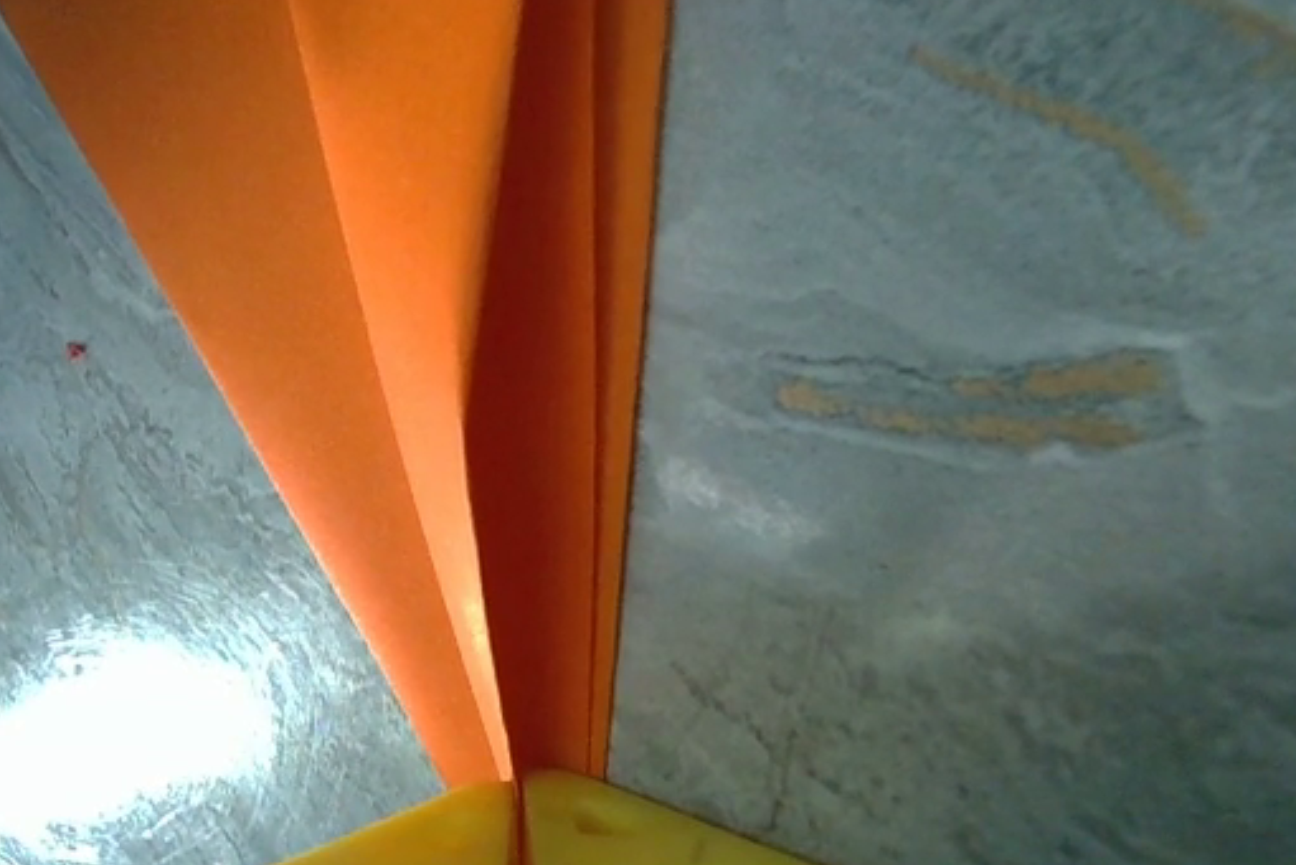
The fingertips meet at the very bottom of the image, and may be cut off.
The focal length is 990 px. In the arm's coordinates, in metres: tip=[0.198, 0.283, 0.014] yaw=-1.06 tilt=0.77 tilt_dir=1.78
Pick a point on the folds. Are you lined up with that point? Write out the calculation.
Folds: at (462, 275)
Going straight down, the gripper lands at: (540, 818)
Gap right in the picture ≈ -0.003 m
Gap up in the picture ≈ 0.051 m
Picture right, in the arm's axes = (cos(yaw), sin(yaw)) = (cos(-1.06), sin(-1.06)) = (0.489, -0.872)
Picture up, in the arm's axes = (-sin(yaw), cos(yaw)) = (0.872, 0.489)
Move = gap right × picture right + gap up × picture up = -0.003 × (0.489, -0.872) + 0.051 × (0.872, 0.489) = (0.043, 0.028) m
New position = tip + move = (0.198, 0.283) + (0.043, 0.028) = (0.241, 0.311) m
Length of the move = √(0.043² + 0.028²) = 0.051 m
Lined up (within 0.02 m)? 0.051 ≥ 0.02, so no
